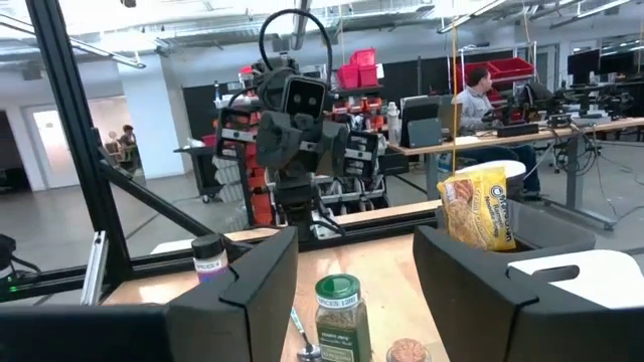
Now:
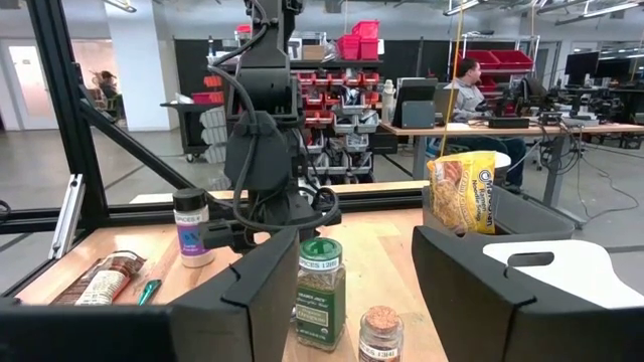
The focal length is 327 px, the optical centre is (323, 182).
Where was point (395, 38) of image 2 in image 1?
[393, 61]
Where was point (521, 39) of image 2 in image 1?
[518, 47]
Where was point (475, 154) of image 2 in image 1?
[485, 169]
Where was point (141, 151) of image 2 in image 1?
[158, 203]
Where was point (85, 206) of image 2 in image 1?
[109, 261]
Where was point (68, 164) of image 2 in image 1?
[92, 222]
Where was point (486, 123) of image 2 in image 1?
[495, 133]
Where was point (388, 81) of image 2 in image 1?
[391, 104]
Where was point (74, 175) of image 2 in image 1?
[98, 232]
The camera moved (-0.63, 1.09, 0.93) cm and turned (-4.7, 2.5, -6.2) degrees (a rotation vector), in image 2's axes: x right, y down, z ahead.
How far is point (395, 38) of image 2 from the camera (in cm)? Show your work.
Same point in image 1: (393, 61)
Lens distortion: small
Without the rotation = (393, 61) rotated by (4.7, -2.5, 6.2) degrees = (395, 39)
Parallax in y = 39 − 38 = 1 px, too small to triangulate
Estimated depth ≈ 479.8 cm
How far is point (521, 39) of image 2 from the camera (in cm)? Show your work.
Same point in image 1: (518, 47)
Lens distortion: small
Without the rotation = (518, 47) rotated by (4.7, -2.5, 6.2) degrees = (520, 40)
Parallax in x = 520 − 521 = -1 px, too small to triangulate
Estimated depth ≈ 467.6 cm
